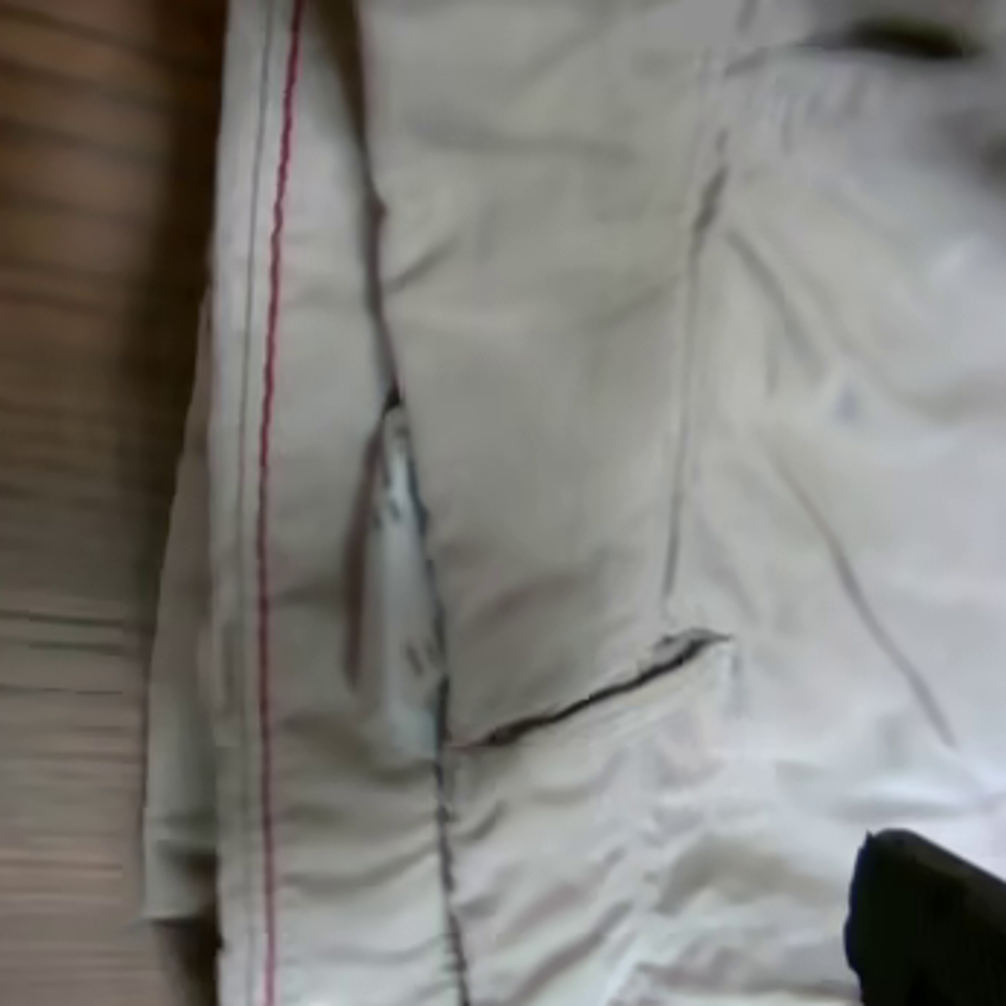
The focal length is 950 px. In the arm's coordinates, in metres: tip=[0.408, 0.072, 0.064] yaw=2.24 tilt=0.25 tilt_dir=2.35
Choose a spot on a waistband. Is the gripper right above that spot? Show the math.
Waistband: pixel (199, 584)
Where the gripper would land: (296, 550)
Offset right in the picture ≈ -0.017 m
Offset up in the picture ≈ -0.007 m
Picture right, in the arm's axes = (cos(yaw), sin(yaw)) = (cos(2.24), sin(2.24)) = (-0.620, 0.784)
Picture up, in the arm's axes = (-sin(yaw), cos(yaw)) = (-0.784, -0.620)
Move = offset right * picture right + offset up * picture up = -0.017 * (-0.620, 0.784) + (-0.007) * (-0.784, -0.620) = (0.016, -0.009) m
Target = tip + move = (0.408, 0.072) + (0.016, -0.009) = (0.424, 0.063) m
Distance to move = sqrt(0.016^2 + (-0.009)^2) = 0.018 m
Lined up (within 0.02 m)? 0.018 < 0.02, so yes
